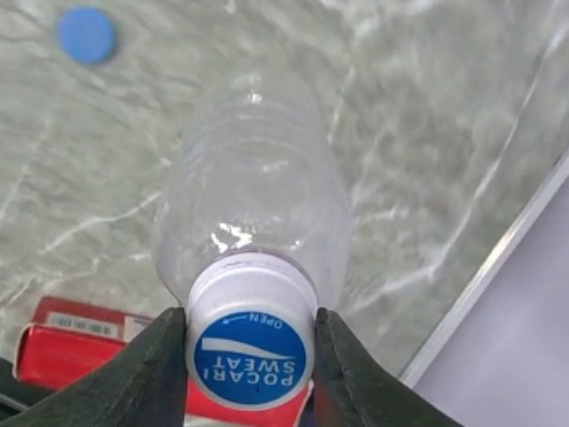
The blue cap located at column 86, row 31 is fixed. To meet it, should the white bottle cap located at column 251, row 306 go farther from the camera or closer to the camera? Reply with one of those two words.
farther

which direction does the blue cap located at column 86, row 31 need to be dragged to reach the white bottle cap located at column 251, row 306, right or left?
right

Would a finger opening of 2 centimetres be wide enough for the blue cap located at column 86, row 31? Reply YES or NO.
NO

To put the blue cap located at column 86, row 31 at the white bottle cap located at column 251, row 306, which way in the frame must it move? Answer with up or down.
down

